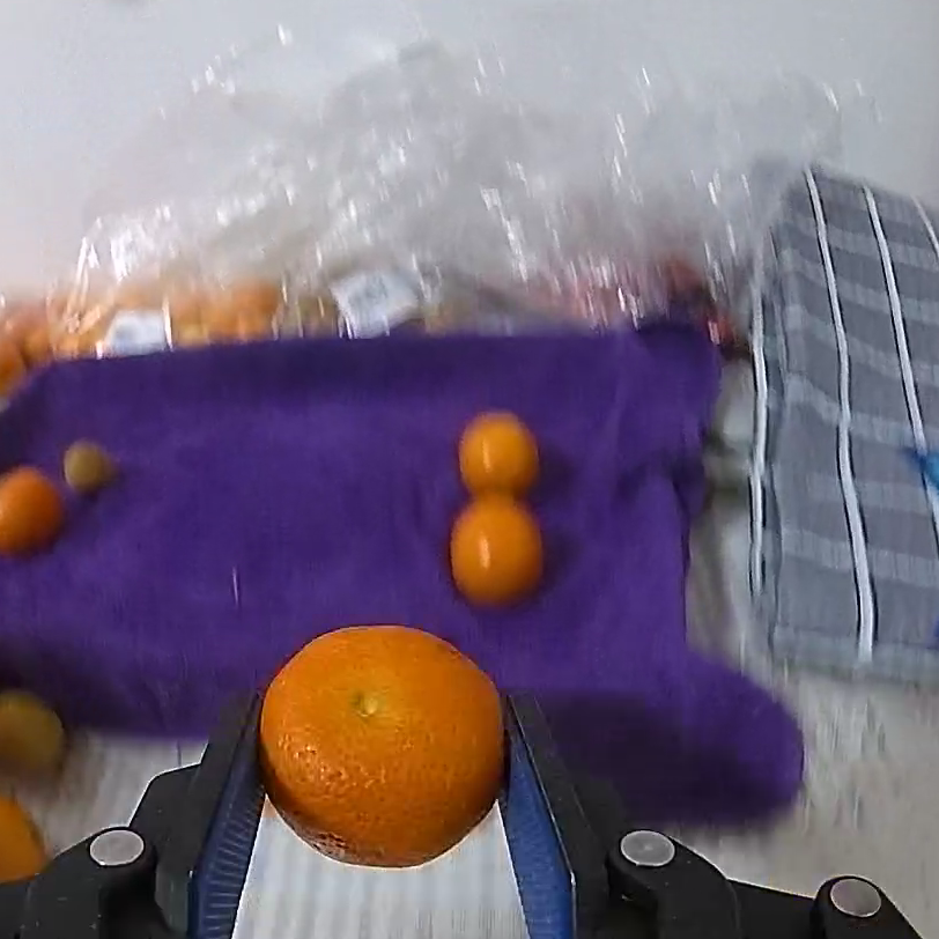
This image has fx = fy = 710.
Out of the small greenish-brown fruit seen at <23, 733> and the tangerine seen at <17, 514>, which is closer in? Answer: In the depth comparison of the small greenish-brown fruit seen at <23, 733> and the tangerine seen at <17, 514>, the closer one is the small greenish-brown fruit.
Order the purple towel and the orange seen at <377, 727> by distance to the camera: which is closest? Answer: For the purple towel versus the orange seen at <377, 727>, closer to the camera is the orange.
Would the orange seen at <377, 727> make it through a 3 in-wide passage? Answer: yes
